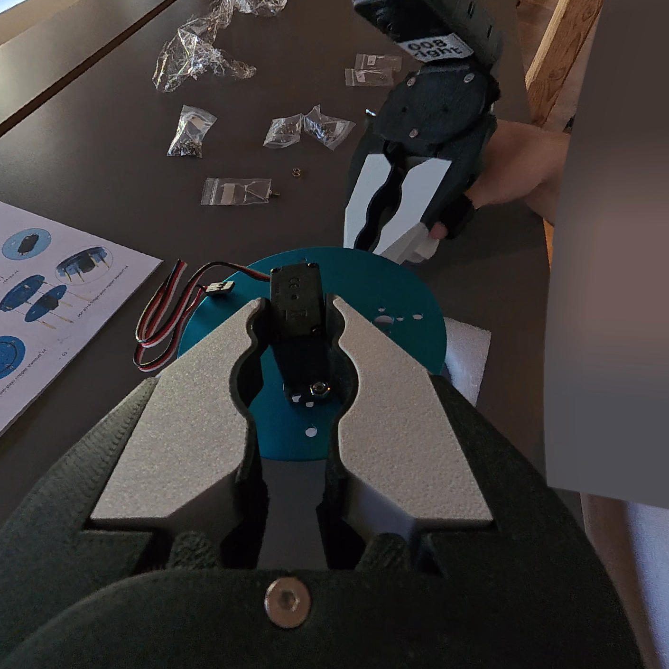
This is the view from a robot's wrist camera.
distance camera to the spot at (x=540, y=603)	5.6 centimeters
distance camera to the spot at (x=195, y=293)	28.7 centimeters
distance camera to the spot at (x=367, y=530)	7.2 centimeters
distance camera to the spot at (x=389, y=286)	18.7 centimeters
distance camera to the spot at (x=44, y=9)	319.7 centimeters
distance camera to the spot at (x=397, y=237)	25.0 centimeters
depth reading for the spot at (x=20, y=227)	32.2 centimeters
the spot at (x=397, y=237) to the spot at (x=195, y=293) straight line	15.5 centimeters
